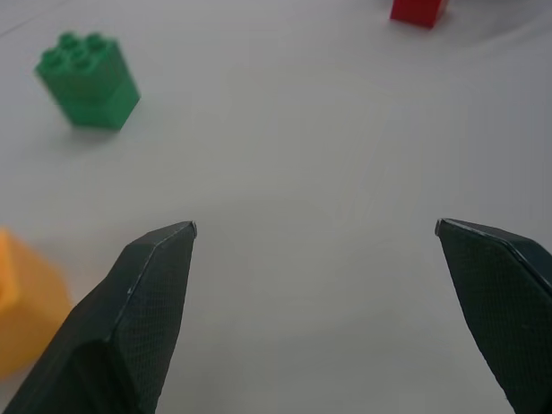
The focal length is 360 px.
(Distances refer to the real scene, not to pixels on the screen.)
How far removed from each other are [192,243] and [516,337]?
0.079m

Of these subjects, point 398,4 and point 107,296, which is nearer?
point 107,296

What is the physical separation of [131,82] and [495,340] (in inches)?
8.48

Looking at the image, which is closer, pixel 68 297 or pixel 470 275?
pixel 470 275

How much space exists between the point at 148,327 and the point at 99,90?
0.162 metres

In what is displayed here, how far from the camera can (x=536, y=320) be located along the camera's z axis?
0.064 meters

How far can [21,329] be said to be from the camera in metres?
0.119

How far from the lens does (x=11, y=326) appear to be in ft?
0.381

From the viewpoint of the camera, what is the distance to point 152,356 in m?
0.067

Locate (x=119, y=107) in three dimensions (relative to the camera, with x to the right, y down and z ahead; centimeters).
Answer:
(-9.1, -5.7, 20.4)

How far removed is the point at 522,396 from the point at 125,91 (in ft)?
0.724

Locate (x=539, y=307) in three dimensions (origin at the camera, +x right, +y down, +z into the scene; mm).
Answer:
(48, 18, 63)

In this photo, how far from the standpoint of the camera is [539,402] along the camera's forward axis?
63 mm

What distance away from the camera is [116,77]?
19.6cm

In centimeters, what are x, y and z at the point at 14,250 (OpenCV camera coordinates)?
(-9.4, 1.6, 12.6)

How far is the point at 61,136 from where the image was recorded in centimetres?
20.8

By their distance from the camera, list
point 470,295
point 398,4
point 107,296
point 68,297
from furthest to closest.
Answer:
1. point 398,4
2. point 68,297
3. point 470,295
4. point 107,296

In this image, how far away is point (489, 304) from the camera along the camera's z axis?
78mm

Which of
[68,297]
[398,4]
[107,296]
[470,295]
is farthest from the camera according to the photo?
[398,4]

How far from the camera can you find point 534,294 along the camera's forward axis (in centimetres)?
6.4

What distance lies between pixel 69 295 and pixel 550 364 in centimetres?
16.0

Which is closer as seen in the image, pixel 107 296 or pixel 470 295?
pixel 107 296
